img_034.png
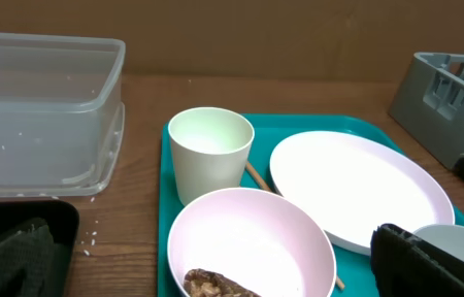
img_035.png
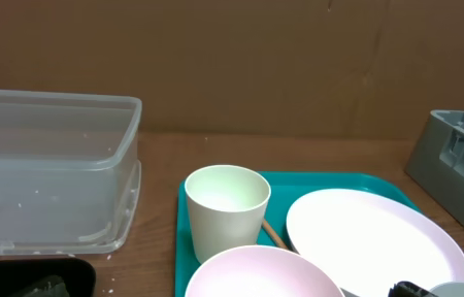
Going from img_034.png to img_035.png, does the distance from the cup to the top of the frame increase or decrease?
increase

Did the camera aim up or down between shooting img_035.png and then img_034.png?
down

